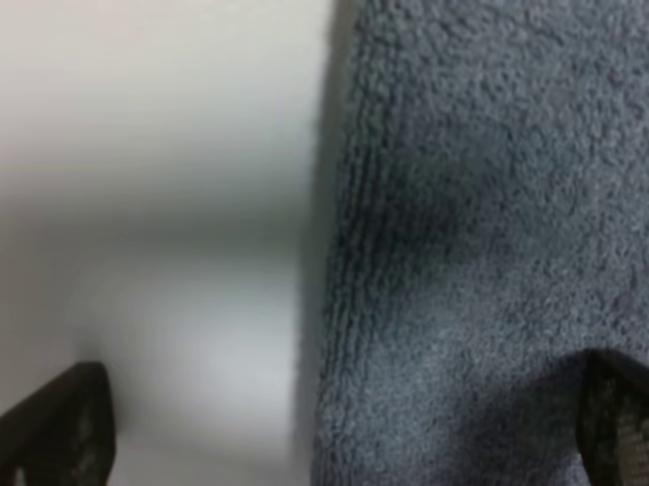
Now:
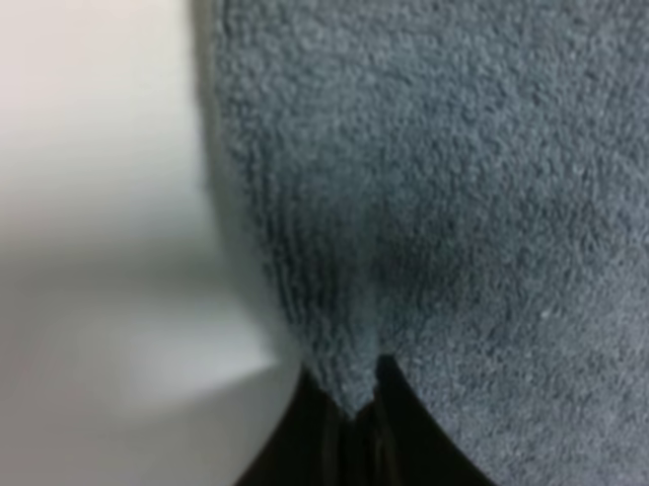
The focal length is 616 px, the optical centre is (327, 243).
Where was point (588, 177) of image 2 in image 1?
out of view
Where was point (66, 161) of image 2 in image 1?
[204, 114]
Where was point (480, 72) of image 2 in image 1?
[629, 34]
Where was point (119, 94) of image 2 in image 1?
[261, 47]
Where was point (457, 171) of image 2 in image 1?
[595, 136]
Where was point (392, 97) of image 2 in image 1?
[538, 57]
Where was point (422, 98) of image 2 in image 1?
[568, 59]
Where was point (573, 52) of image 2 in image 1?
out of view
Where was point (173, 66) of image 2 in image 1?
[318, 19]
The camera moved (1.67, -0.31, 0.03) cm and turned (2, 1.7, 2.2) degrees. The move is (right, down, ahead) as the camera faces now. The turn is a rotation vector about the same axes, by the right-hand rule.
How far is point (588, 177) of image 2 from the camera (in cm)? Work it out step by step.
Same point in image 1: out of view, so can't triangulate
Estimated depth ≈ 9.8 cm
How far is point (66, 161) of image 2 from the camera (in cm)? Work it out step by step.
Same point in image 1: (204, 114)
Lens distortion: small
With the camera's turn undone = (204, 114) rotated by (-2, -1.7, -2.2) degrees = (181, 141)
Parallax in x = 181 - 66 = 115 px
Pixels from centre = 181 - 327 = -146 px
Depth = (focal length · move right - pixels from centre · move ahead) / parallax = (616 · 1.67 - (-146) · 0.03) / 115 = (1028.72 - (-4.38)) / 115 = 1033.1 / 115 = 9.0 cm
